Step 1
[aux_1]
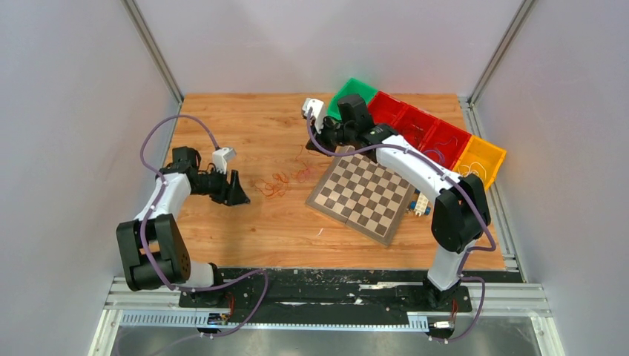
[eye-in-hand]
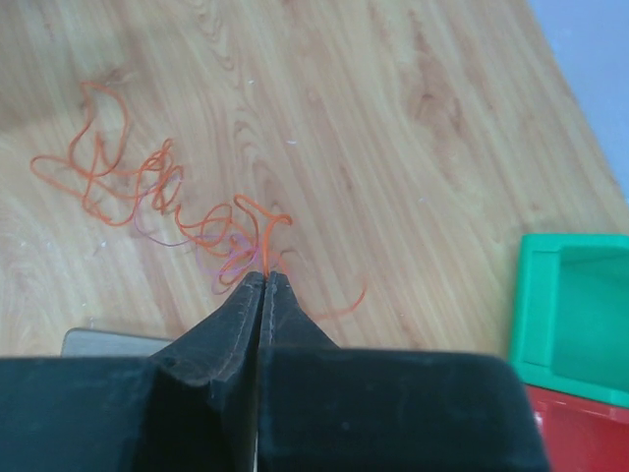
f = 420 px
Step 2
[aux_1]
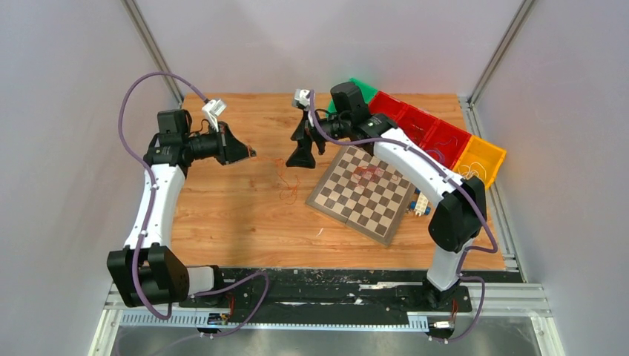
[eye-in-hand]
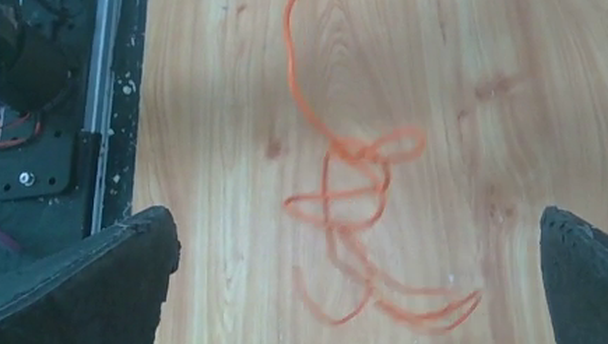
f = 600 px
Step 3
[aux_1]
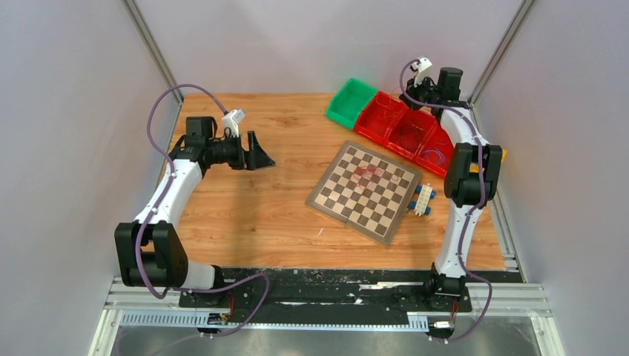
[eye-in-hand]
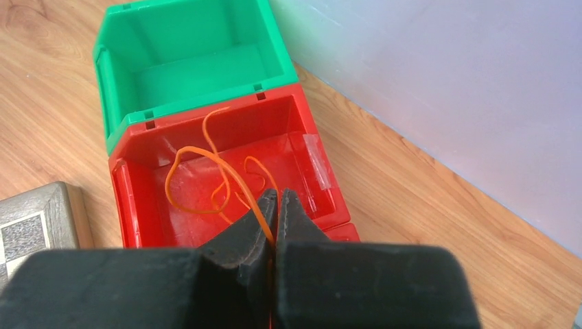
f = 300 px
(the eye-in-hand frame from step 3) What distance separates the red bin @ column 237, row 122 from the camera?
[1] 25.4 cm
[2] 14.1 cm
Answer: 1
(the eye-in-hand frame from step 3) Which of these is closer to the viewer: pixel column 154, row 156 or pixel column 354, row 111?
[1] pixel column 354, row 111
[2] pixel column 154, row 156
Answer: 2
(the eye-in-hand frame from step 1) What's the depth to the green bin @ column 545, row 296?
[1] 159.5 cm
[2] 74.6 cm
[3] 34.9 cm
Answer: 3
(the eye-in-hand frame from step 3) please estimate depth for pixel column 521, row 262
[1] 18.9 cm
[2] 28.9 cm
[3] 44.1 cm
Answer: 2
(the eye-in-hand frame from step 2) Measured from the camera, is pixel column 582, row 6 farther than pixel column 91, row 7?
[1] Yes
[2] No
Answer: 2
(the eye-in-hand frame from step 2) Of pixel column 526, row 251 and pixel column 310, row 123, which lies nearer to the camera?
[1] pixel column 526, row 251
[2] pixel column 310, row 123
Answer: 1
